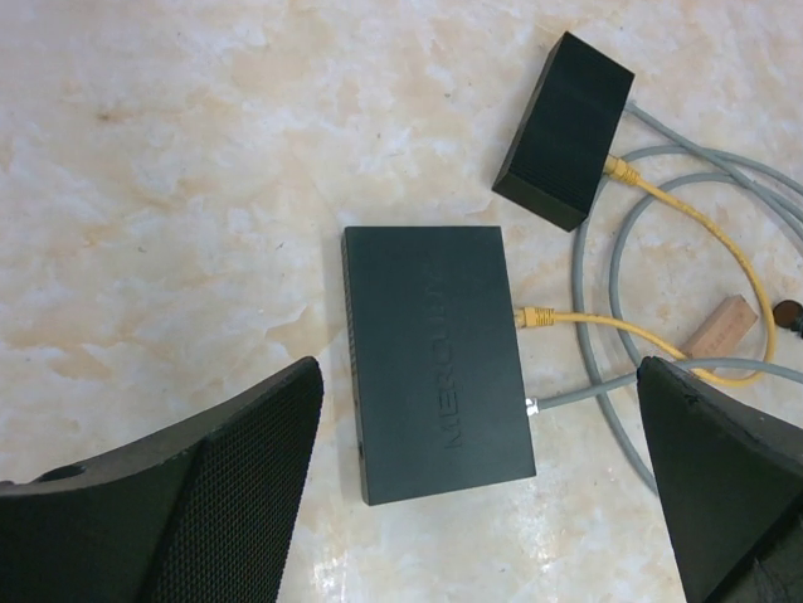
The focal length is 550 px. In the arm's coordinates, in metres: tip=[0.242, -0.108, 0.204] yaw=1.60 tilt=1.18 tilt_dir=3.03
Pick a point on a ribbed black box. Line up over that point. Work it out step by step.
Ribbed black box: at (559, 150)
Where the gripper would land: (382, 417)
Error right in the picture ≈ 0.113 m
Error up in the picture ≈ 0.187 m
Picture right, in the arm's axes = (cos(yaw), sin(yaw)) = (cos(1.60), sin(1.60)) = (-0.029, 1.000)
Picture up, in the arm's axes = (-sin(yaw), cos(yaw)) = (-1.000, -0.029)
Move = error right * picture right + error up * picture up = 0.113 * (-0.029, 1.000) + 0.187 * (-1.000, -0.029) = (-0.190, 0.108) m
Target = tip + move = (0.242, -0.108) + (-0.190, 0.108) = (0.052, 0.000) m
Length of the move = sqrt((-0.190)^2 + 0.108^2) = 0.219 m
Lined up to begin with (within 0.02 m)? 0.219 >= 0.02, so no
